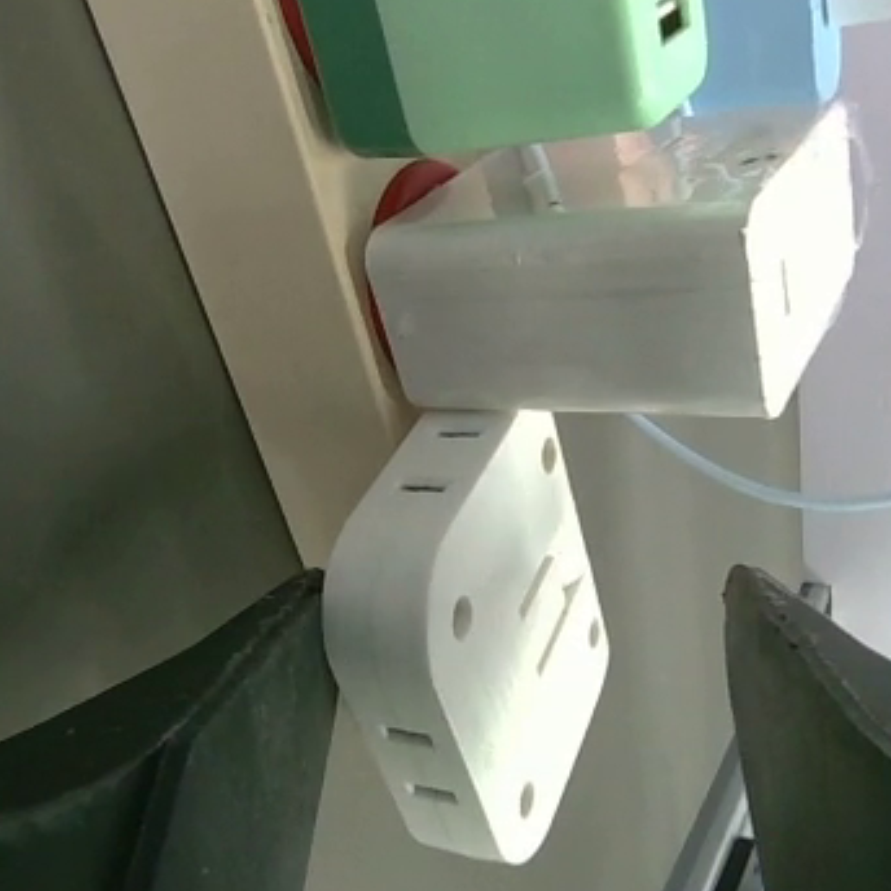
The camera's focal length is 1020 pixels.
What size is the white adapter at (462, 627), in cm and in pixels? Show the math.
Actual size ≈ 6.7 cm
Opposite edges: (415, 429), (519, 862)
Size in the image = √((519 - 415)² + (862 - 429)²) = 445 px
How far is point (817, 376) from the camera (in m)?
0.589
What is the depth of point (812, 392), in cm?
59.4
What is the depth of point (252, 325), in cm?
15.4
